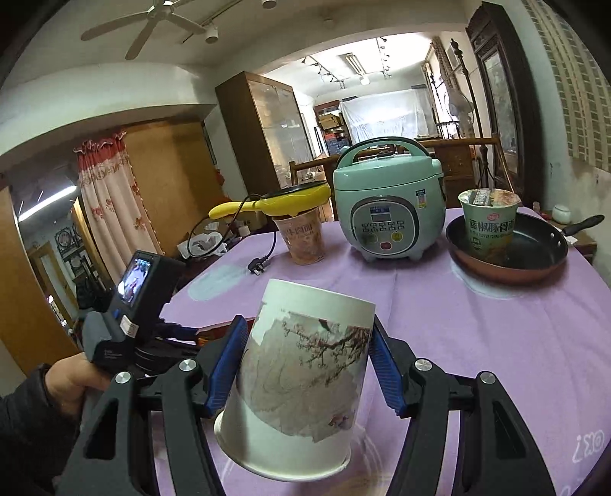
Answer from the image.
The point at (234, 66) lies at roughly 1.8m from the camera.
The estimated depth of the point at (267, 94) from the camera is 2.1m.
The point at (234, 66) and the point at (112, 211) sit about 1.9m from each other.
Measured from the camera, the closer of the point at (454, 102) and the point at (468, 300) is the point at (468, 300).
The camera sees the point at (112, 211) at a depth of 1.3m.
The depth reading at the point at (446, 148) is 0.9m.
